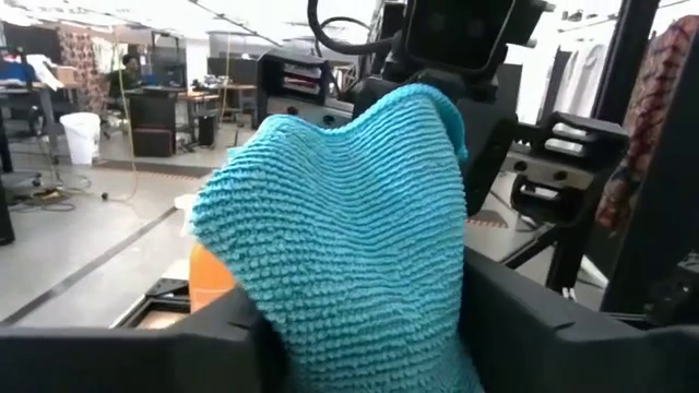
Could you estimate how far pixel [169, 253] is from the camera in feet? Round it.
Answer: 9 ft
what depth is pixel [673, 25] at
[feet] Round it.
Answer: 7 ft
What's the z-distance of pixel [668, 61] from the camera in feet? Round it.
Answer: 7 ft
